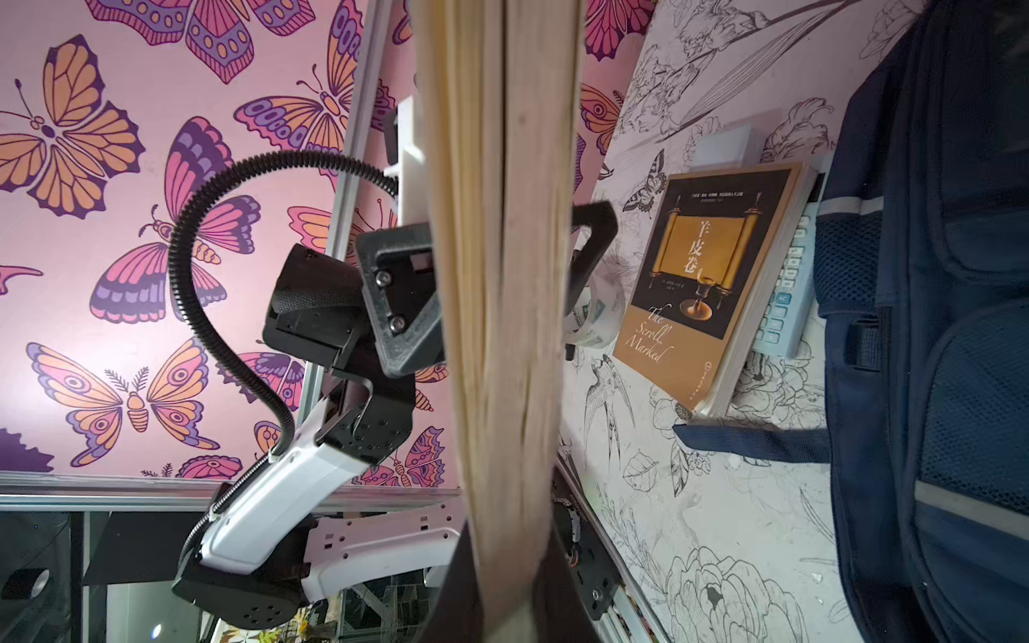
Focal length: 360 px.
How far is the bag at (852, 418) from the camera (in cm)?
22.3
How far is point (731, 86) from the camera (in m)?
0.407
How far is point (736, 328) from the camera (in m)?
0.310
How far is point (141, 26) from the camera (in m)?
0.456
